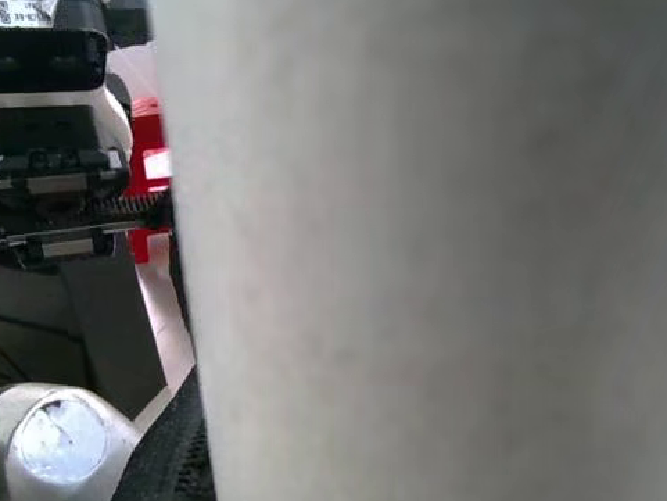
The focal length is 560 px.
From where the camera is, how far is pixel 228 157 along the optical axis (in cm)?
4.9

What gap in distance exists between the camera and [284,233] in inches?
1.90

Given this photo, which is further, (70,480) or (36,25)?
(70,480)

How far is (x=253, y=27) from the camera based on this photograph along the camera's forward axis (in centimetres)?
4.4

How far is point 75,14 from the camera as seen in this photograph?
0.140 m

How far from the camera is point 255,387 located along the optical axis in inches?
2.17

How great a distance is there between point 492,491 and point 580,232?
0.089ft

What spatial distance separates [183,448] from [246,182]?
0.116 ft

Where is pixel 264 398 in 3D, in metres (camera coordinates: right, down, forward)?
(-0.007, 0.015, 0.055)

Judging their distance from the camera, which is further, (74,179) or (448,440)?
(74,179)

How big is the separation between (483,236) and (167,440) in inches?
1.77

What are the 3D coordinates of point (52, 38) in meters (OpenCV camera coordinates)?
(-0.071, -0.054, 0.143)

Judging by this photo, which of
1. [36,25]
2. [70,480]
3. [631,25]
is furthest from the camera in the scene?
[70,480]

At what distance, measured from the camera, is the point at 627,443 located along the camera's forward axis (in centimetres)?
5.3

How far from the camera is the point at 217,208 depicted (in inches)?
2.02

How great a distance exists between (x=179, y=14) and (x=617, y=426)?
0.054m

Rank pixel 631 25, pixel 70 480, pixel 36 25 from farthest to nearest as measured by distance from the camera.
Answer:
1. pixel 70 480
2. pixel 36 25
3. pixel 631 25

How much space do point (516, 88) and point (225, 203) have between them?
26 mm

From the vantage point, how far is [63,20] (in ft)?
0.461

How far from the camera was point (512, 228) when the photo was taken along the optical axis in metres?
0.045

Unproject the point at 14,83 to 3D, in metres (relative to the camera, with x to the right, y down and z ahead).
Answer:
(-0.091, -0.047, 0.160)

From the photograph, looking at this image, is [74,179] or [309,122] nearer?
[309,122]
